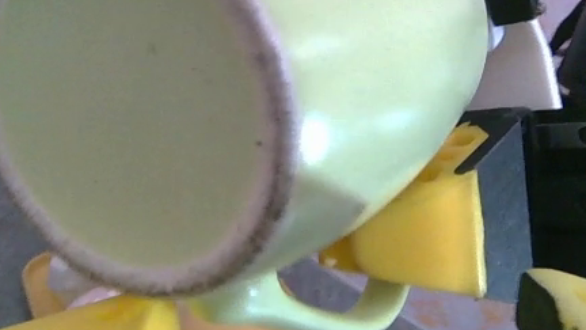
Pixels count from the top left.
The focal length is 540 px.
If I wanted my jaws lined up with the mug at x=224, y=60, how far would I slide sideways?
Left: 16 mm
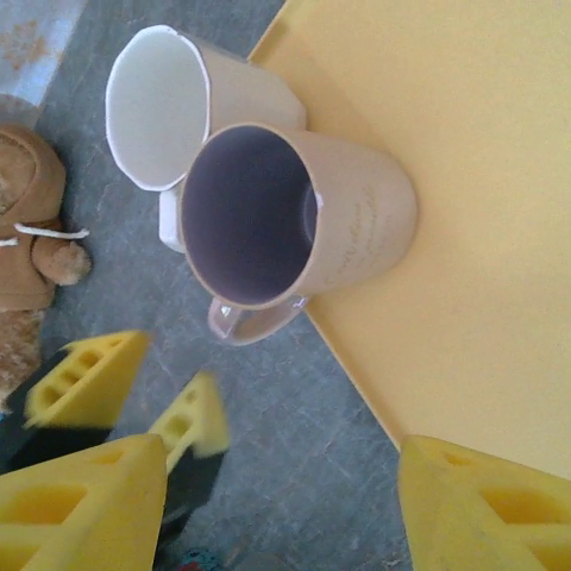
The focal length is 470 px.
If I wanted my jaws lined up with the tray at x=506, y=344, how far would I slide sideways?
Right: 127 mm
